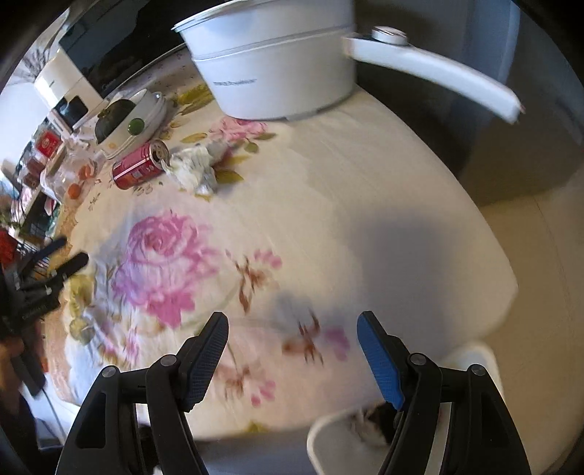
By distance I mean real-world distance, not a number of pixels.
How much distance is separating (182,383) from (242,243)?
148 millimetres

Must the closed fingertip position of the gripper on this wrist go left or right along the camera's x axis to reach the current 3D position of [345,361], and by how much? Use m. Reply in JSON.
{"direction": "right", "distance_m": 0.037}

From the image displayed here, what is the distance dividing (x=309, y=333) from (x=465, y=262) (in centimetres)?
14.6

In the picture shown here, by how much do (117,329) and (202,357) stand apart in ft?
0.730

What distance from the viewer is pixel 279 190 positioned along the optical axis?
0.698 ft

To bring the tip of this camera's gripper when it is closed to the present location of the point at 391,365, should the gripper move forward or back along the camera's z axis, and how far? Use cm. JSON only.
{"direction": "back", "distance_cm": 5.8}

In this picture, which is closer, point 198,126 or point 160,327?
point 160,327

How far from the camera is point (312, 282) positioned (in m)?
0.175

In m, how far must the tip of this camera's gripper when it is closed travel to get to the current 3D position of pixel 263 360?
0.058

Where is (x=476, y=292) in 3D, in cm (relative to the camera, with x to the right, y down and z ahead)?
(15.5, 3.0, 14.2)

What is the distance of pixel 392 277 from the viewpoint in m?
0.163

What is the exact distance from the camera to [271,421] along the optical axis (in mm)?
140

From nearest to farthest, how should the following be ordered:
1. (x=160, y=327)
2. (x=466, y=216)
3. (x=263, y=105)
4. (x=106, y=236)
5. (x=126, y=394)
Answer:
(x=126, y=394)
(x=466, y=216)
(x=160, y=327)
(x=263, y=105)
(x=106, y=236)

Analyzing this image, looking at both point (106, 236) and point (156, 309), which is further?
point (106, 236)

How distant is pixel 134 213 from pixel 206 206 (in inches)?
5.28

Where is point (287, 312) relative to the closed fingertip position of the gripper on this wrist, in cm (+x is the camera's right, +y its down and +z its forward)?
(-0.6, 0.6, 4.1)

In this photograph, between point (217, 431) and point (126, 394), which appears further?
point (217, 431)

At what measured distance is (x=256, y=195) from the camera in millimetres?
216

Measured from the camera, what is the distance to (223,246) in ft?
0.665

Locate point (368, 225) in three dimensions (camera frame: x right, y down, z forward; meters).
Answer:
(0.063, -0.027, 0.182)

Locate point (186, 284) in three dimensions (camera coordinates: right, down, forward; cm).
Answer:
(-10.2, 2.6, 19.7)

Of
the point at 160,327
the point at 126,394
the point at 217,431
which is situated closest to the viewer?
the point at 126,394

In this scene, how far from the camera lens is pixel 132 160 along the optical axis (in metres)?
0.228

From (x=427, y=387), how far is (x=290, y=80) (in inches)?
10.87

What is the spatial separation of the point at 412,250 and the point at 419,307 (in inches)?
1.84

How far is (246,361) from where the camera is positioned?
0.529ft

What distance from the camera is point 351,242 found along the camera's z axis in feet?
0.591
